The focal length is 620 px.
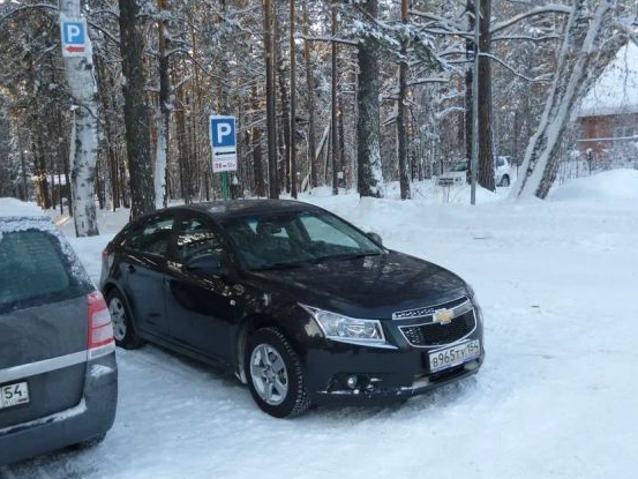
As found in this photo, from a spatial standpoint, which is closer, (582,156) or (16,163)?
(582,156)

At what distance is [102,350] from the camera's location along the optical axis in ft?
11.9

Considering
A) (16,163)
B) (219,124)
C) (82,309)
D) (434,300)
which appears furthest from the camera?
(16,163)

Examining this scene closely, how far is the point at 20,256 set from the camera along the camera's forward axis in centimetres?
357

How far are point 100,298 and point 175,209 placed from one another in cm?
227

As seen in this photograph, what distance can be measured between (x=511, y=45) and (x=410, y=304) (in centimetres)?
3520

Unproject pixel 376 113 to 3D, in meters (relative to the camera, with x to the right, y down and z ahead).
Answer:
(1.38, -3.02, 15.01)

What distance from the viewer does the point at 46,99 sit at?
74.9 feet

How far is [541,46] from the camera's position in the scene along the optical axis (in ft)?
108

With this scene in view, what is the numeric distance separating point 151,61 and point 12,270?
30617 millimetres

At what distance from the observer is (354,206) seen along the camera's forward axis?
14505 millimetres

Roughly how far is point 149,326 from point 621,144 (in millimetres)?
24065

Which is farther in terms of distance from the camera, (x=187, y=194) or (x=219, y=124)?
(x=187, y=194)

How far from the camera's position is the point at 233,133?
11.1m

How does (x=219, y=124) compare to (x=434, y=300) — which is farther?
(x=219, y=124)

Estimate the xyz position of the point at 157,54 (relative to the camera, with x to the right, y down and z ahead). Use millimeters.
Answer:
(-5898, -6726, 22631)

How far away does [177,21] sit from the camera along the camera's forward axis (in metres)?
21.9

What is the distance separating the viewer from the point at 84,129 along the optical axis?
13249mm

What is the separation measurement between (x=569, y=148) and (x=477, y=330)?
81.6 feet

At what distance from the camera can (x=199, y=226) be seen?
17.9ft

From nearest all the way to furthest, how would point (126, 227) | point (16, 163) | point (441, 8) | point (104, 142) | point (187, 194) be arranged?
point (126, 227) < point (441, 8) < point (104, 142) < point (187, 194) < point (16, 163)

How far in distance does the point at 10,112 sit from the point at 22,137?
18.9m

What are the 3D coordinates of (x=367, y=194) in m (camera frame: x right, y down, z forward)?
(1.19, -1.10, 15.31)
